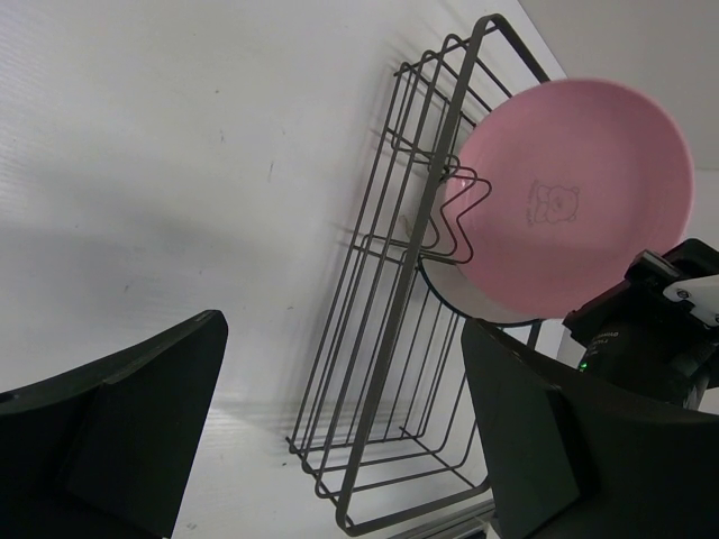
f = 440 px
Input: distance camera the spot at x=633, y=270
[A] 5.0 inches
[B] 9.1 inches
Output: [B]
Input: What is the depth value of the spot at x=262, y=197?
[A] 13.5 inches
[B] 21.7 inches
Output: [A]
Input: Tell me how far into the scene the spot at x=220, y=263 sits, measured from the camera.
[A] 45.1 inches
[B] 13.0 inches
[C] 24.2 inches
Output: [B]
Input: Please determine whether the spot at x=544, y=194 is closer to the camera than the spot at x=71, y=225.
[A] Yes
[B] No
Output: [B]
Input: How far away from the viewer does the spot at x=686, y=39 sit?
[A] 43.3 inches
[B] 63.4 inches
[C] 20.2 inches
[D] 29.6 inches
Output: [C]
Input: What's the distance between the spot at x=220, y=263 and the spot at x=633, y=270?
[A] 72.1 inches
[B] 38.0 inches
[C] 20.0 inches
[D] 10.5 inches
Output: [D]
